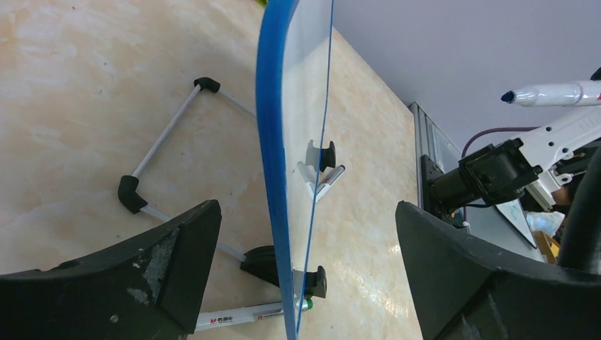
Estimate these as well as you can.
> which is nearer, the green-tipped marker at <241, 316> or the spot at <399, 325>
the green-tipped marker at <241, 316>
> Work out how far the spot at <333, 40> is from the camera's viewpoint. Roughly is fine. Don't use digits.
twenty-four inches
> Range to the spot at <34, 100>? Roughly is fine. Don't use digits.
eight inches
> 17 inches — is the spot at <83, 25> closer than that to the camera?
yes
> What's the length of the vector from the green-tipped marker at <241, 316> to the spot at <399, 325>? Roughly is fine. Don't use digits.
eight inches
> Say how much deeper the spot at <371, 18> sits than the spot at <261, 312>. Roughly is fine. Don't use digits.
eighteen inches
